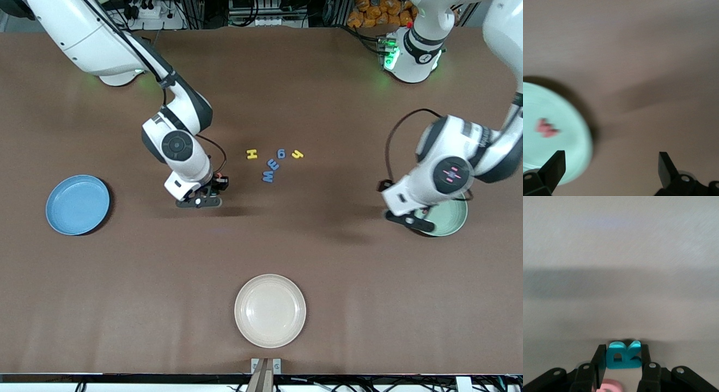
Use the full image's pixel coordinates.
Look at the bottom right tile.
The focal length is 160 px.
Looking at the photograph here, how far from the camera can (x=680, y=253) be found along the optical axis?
0.463 ft

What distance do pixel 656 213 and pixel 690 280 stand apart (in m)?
0.07

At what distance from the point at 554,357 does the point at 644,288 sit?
0.13 meters

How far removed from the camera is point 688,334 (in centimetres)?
15.6

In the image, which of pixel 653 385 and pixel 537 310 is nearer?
pixel 653 385

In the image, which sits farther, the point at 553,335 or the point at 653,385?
the point at 553,335

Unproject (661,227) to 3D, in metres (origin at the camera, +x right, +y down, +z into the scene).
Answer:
(0.036, -0.060, 0.139)

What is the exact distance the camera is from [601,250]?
0.490ft

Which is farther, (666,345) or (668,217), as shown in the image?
(666,345)

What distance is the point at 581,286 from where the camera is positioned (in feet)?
0.52

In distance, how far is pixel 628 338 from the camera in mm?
165

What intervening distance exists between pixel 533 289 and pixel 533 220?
6.5 cm

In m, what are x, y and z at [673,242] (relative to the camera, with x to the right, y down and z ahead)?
(0.048, -0.047, 0.140)

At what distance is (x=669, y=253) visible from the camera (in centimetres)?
14.2

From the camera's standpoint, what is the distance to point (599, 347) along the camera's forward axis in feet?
0.50

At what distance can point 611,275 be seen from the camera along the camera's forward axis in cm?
15.3

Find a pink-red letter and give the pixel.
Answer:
(609, 386)

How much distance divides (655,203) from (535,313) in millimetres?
159
